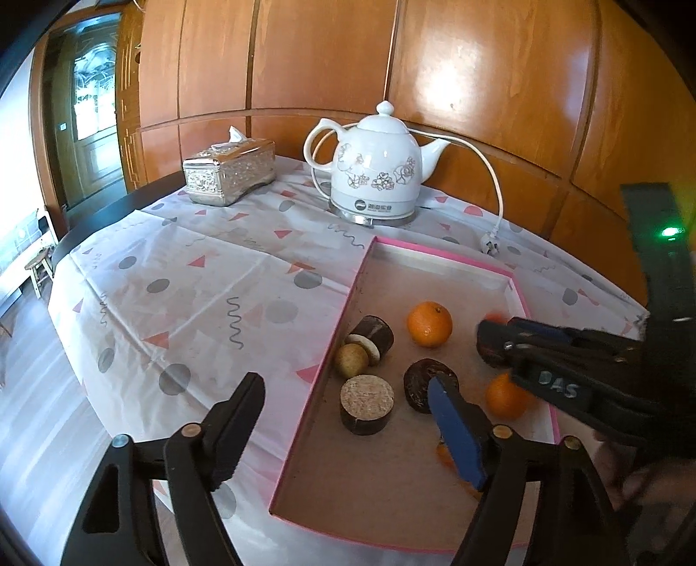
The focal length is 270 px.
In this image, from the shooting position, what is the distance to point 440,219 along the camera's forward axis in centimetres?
45.3

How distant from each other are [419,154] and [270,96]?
440 mm

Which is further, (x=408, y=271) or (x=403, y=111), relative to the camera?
(x=403, y=111)

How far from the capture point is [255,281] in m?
0.282

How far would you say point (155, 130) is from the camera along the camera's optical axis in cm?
72.4

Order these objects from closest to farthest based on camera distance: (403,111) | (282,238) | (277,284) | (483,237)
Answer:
(277,284)
(282,238)
(483,237)
(403,111)

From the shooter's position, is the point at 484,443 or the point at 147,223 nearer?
the point at 484,443

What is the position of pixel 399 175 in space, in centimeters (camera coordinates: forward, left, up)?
(35.4, -7.9, 18.6)

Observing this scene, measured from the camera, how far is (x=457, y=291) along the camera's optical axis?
0.966 feet

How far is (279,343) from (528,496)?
24.5 centimetres

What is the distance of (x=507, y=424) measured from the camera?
0.569 ft

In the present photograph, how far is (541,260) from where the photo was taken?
15.64 inches

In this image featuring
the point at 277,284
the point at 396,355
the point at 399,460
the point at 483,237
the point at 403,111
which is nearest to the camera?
the point at 399,460

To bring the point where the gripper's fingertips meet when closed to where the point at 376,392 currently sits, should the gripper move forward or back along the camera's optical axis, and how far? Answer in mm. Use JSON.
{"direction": "forward", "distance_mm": 34}

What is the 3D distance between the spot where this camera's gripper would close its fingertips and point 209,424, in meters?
0.073

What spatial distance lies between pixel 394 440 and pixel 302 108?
0.667m

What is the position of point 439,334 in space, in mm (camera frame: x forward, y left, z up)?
(213, -78, -27)

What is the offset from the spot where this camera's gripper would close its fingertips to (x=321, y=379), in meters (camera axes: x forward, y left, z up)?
(0.046, 0.016, -0.018)

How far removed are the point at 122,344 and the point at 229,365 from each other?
0.126 meters

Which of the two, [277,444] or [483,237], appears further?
[483,237]

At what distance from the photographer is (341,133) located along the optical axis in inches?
14.24

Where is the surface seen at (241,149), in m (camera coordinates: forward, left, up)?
(0.418, 0.197, 0.291)

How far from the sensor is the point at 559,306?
11.93 inches

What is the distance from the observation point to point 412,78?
368 millimetres

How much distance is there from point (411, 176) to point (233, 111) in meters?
0.581

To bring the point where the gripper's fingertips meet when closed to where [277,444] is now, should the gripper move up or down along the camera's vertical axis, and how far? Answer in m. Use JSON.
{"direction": "down", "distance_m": 0.060}

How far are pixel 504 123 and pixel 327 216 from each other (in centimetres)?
38.3
